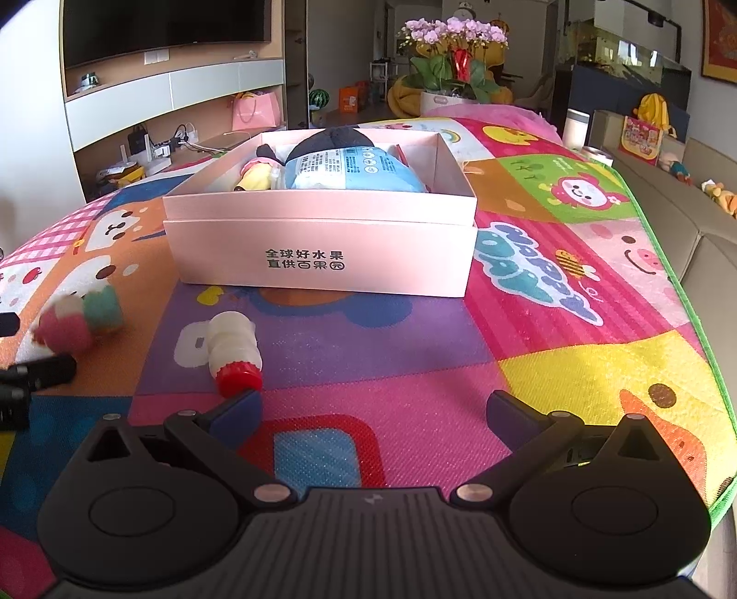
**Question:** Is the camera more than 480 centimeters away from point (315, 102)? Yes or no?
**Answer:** no

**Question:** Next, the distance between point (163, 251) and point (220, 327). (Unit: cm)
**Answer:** 16.6

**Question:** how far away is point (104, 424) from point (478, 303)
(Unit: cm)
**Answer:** 20.4

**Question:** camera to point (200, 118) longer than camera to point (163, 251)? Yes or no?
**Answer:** yes

